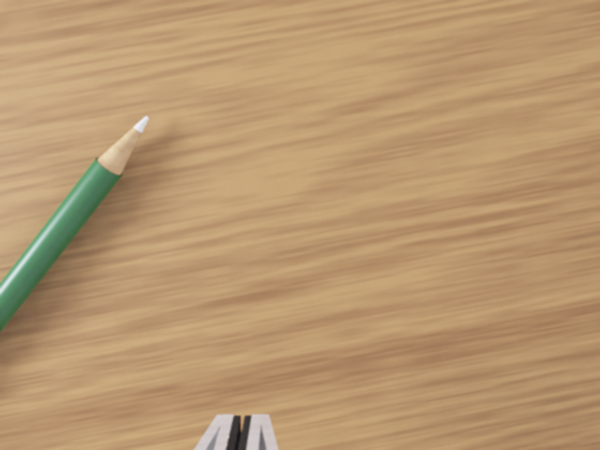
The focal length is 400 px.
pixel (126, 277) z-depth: 10.4 cm
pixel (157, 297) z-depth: 10.5 cm
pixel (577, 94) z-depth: 10.1 cm
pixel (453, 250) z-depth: 10.6 cm
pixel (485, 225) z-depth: 10.5 cm
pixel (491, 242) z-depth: 10.6 cm
